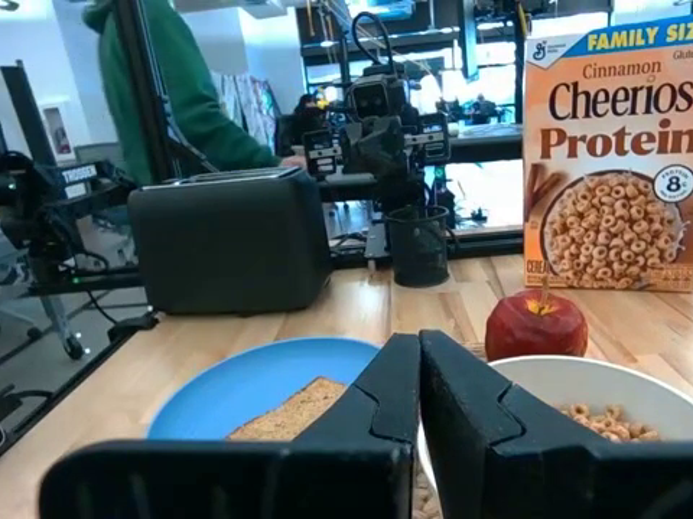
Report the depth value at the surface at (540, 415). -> Approx. 6.3 centimeters.
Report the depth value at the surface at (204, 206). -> Approx. 58.2 centimeters.
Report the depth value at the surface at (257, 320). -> Approx. 61.4 centimeters.
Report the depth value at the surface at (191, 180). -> Approx. 61.7 centimeters.
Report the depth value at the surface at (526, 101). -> Approx. 53.4 centimeters.
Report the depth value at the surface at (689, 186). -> Approx. 50.0 centimeters.
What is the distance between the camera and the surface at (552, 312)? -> Approx. 34.1 centimeters.
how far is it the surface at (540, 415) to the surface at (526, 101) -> Approx. 54.6 centimeters.
